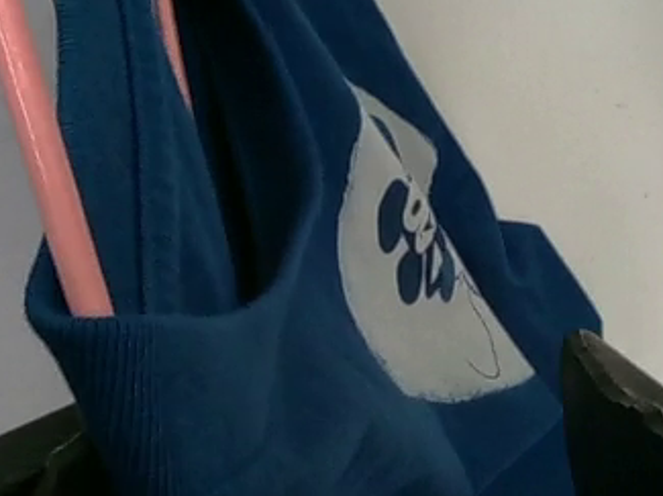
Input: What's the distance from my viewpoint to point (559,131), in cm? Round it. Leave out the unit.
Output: 52
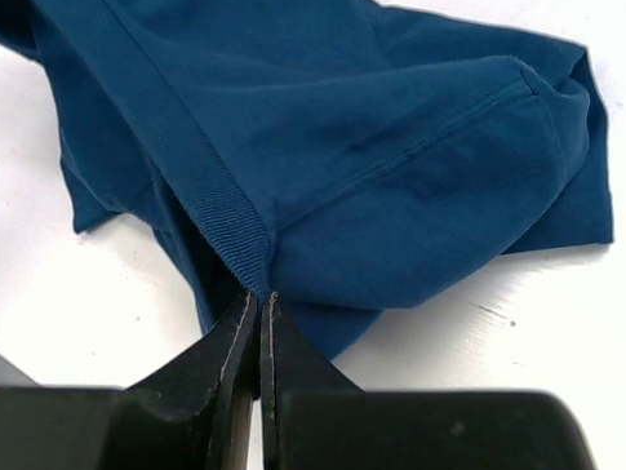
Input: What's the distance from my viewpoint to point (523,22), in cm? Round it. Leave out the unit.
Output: 29
